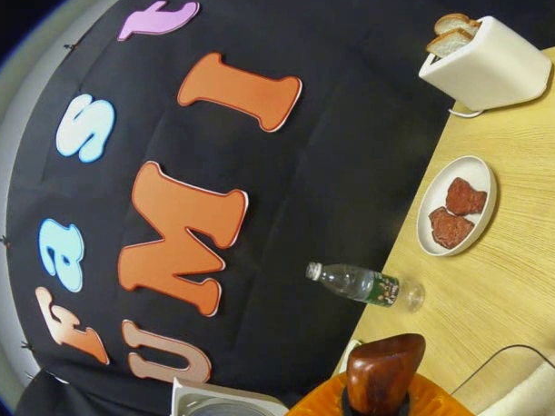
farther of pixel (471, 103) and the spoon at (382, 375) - pixel (471, 103)
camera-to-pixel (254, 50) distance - 638 millimetres
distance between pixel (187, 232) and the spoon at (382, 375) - 666 millimetres
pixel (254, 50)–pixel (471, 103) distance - 524 millimetres
